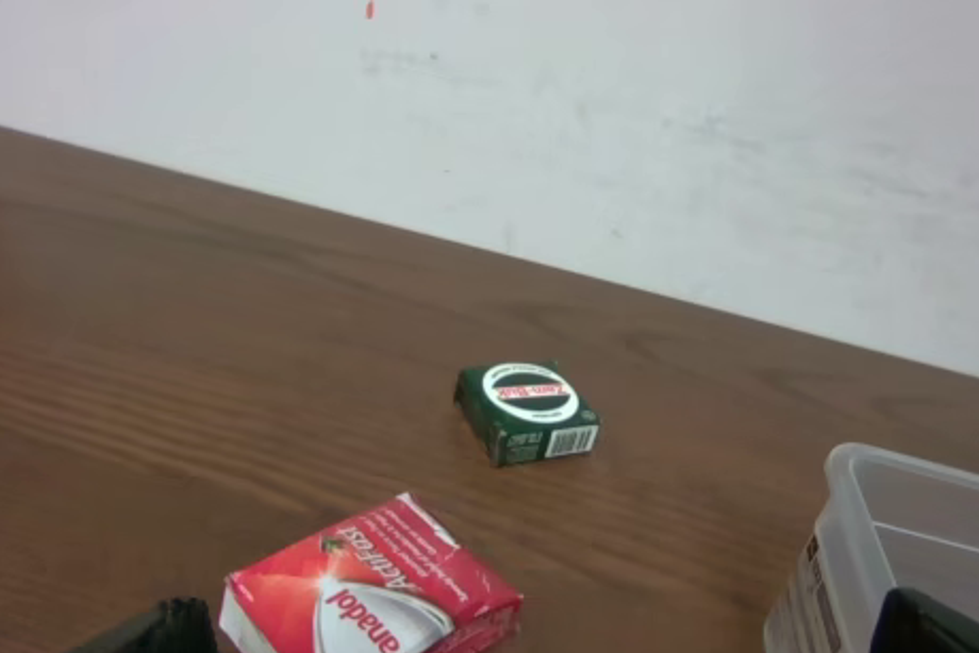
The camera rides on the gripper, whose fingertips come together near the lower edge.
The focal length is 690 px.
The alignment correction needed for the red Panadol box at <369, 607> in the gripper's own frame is 5.5 cm to the left and 10.4 cm down.
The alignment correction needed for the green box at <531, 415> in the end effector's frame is 0.2 cm to the right and 10.8 cm down.
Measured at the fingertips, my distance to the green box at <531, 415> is 28.1 cm.
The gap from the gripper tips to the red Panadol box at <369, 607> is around 16.2 cm.
